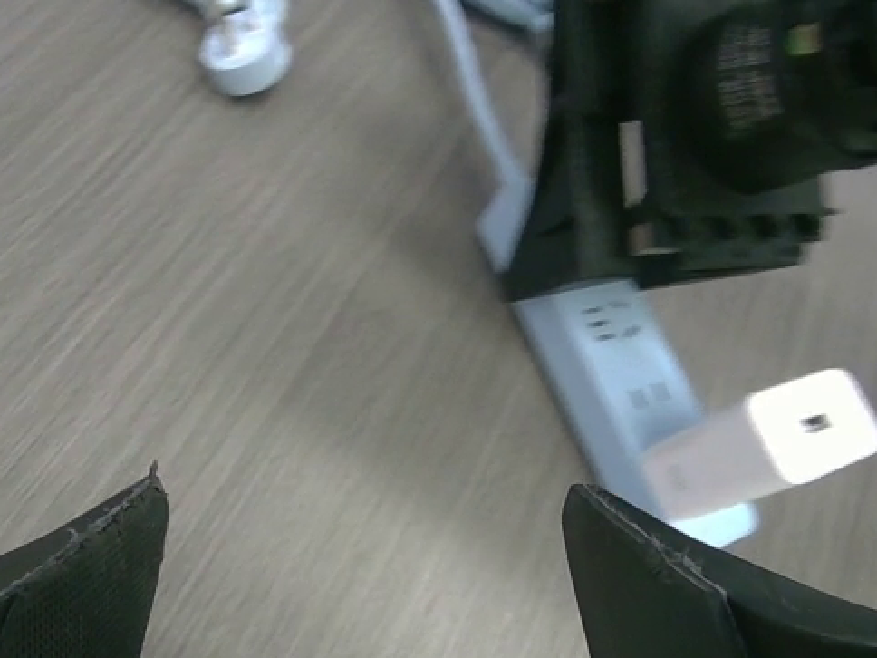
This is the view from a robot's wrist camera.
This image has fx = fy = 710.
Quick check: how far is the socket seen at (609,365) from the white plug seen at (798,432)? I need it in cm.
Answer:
~8.0 cm
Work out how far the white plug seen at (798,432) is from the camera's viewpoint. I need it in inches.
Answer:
About 8.9 in.
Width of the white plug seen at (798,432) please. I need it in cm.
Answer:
Around 3.2 cm, I'd say.
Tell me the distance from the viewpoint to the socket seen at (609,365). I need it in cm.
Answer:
Close to 29.0 cm.
